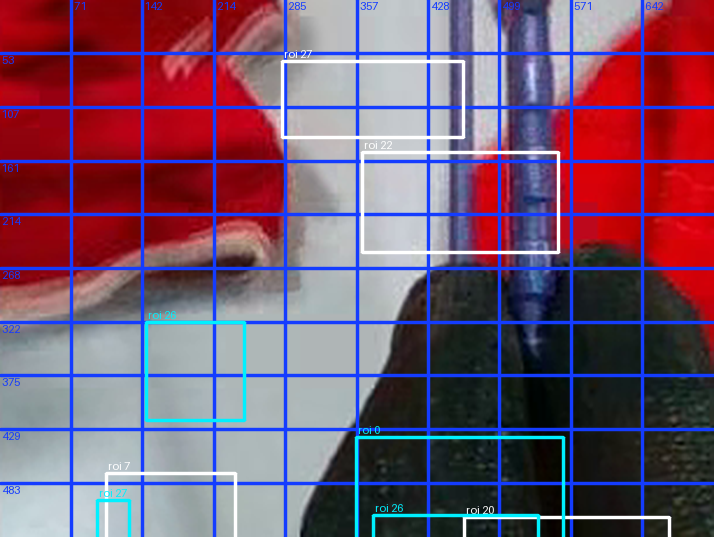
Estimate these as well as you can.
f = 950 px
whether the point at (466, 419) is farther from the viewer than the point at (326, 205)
no
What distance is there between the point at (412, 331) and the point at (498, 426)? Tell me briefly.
Somewhere around 1.6 cm.
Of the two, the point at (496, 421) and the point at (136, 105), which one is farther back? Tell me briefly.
The point at (136, 105) is deeper.
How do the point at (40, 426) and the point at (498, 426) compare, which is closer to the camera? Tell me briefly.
The point at (498, 426) is nearer.
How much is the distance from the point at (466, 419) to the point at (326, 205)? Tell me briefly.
Somewhere around 24.2 cm.
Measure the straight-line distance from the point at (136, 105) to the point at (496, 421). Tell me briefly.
23.6 cm
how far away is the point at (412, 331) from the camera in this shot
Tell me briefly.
Maybe 8.2 cm.
